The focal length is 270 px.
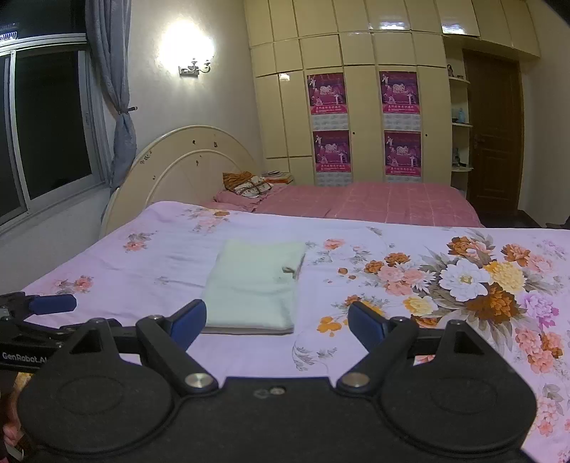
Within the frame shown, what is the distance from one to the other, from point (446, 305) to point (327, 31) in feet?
9.213

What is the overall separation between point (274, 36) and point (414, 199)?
7.389 feet

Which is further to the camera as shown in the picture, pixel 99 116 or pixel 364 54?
pixel 364 54

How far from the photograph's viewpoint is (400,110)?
87.19 inches

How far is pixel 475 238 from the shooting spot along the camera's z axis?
60.8 centimetres

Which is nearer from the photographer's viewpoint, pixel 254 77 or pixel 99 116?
pixel 99 116

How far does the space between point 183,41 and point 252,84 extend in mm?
1148

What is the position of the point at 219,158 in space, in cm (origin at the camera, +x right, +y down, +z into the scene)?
(-51.4, -72.5, 211.5)

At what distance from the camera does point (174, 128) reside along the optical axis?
1.679 m

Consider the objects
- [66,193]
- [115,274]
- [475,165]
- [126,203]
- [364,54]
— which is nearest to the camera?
[115,274]

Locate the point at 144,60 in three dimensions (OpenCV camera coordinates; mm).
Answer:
(-895, -1212, 1265)

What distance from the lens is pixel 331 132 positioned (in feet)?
8.488

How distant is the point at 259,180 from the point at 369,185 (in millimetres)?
961

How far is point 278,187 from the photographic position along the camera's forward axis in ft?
8.160

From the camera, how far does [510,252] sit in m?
0.512

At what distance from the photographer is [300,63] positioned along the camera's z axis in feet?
7.623

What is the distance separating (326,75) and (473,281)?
258.1cm

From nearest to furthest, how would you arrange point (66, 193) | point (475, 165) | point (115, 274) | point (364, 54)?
point (115, 274)
point (66, 193)
point (364, 54)
point (475, 165)

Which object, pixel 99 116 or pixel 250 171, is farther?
pixel 250 171

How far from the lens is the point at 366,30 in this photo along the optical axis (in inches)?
75.14

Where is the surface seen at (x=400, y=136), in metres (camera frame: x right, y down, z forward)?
(1.206, -1.098, 2.344)

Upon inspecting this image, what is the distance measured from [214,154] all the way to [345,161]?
138.3 cm

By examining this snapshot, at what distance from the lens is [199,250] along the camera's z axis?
71.9 centimetres
